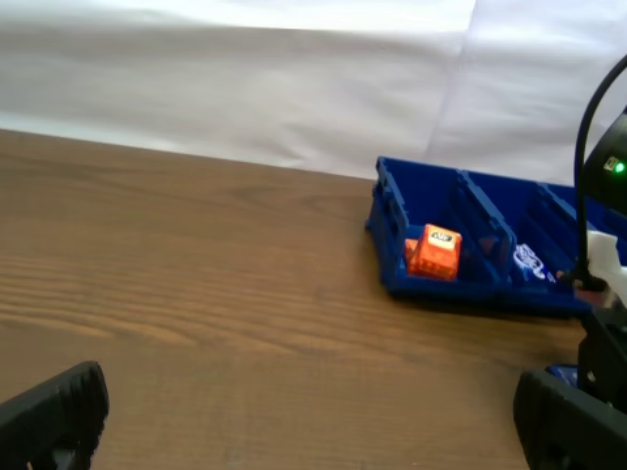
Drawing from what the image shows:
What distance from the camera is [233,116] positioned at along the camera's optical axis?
22.40 inches

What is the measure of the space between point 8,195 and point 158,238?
6.90 inches

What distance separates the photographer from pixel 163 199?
1.592 ft

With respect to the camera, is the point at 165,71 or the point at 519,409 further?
the point at 165,71

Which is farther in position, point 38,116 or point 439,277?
point 38,116

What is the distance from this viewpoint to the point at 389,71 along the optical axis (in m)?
0.542

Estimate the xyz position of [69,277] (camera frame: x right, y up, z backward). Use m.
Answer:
(-0.205, -0.036, -0.349)

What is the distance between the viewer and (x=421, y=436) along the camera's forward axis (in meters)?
0.280

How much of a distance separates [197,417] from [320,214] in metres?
0.298

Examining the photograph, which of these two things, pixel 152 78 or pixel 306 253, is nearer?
pixel 306 253

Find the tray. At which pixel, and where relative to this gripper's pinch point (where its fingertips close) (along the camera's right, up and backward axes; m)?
(468, 286), offset (0.140, -0.010, -0.284)

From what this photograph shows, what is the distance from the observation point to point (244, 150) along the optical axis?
0.596 metres

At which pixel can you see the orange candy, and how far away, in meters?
(435, 252), 0.395 meters

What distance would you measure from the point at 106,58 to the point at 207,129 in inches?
5.86

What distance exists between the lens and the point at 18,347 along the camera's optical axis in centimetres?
28.3

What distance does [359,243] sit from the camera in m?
0.476

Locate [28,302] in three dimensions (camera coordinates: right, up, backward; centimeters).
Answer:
(-22.1, -5.2, -31.9)

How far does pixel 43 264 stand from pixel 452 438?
35.2cm

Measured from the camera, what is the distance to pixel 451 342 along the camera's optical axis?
363mm
